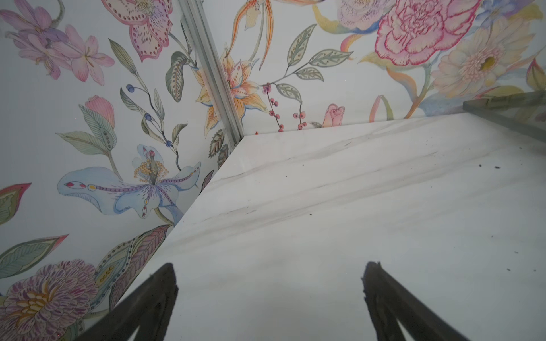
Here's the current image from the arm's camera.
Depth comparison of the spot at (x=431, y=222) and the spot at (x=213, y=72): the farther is the spot at (x=213, y=72).
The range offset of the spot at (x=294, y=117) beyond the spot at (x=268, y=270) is 30 centimeters.
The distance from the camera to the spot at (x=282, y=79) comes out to 47 centimeters.
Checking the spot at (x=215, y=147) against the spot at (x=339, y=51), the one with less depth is the spot at (x=339, y=51).
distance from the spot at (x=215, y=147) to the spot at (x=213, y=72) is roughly 17 centimeters
